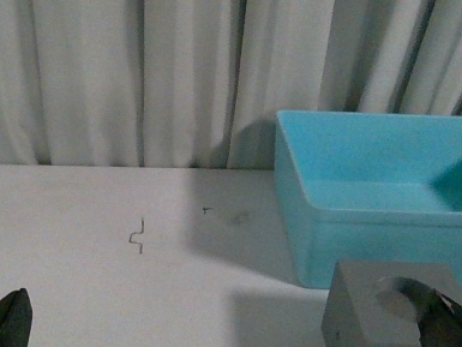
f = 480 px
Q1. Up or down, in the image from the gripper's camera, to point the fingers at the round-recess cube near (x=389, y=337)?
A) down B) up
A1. A)

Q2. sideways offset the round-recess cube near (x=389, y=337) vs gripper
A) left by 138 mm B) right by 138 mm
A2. B)

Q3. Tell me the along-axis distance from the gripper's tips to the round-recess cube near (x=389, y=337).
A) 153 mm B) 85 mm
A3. A)

